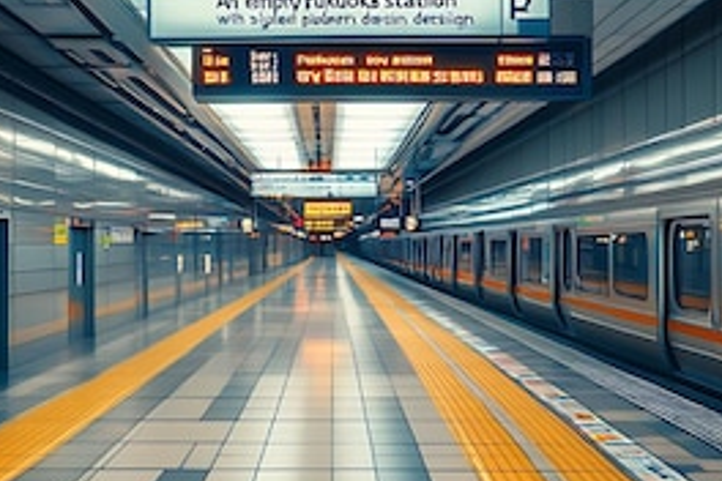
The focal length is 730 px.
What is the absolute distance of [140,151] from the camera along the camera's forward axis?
1461 cm

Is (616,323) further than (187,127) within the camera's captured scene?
No

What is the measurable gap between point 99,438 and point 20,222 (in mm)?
4164

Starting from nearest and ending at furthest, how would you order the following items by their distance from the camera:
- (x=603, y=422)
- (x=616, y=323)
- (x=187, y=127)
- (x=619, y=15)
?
(x=603, y=422), (x=619, y=15), (x=616, y=323), (x=187, y=127)

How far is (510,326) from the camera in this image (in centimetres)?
1363

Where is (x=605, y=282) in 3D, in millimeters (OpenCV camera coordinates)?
(3173, 549, 9686)

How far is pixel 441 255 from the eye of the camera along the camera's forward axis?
22683mm

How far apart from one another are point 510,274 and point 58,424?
32.3ft

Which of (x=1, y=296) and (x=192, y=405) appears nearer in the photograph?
(x=192, y=405)

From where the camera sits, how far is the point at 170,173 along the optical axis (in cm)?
1712

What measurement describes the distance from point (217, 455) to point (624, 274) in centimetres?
576

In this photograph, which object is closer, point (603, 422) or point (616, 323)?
point (603, 422)

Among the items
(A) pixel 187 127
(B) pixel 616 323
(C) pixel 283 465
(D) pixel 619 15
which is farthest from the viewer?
(A) pixel 187 127

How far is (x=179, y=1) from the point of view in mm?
5390

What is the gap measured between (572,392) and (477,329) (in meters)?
5.42

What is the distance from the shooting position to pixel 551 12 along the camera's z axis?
18.8 ft

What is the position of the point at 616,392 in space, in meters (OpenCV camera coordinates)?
(2.56, 1.53, 7.49)

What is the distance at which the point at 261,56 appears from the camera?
5.91 m

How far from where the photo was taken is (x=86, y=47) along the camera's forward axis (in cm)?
799

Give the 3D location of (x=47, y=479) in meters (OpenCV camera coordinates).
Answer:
(-2.09, 1.59, 4.79)

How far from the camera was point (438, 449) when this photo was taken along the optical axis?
554cm

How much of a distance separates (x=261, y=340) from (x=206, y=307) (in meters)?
6.32

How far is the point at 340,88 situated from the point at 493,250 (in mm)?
10777
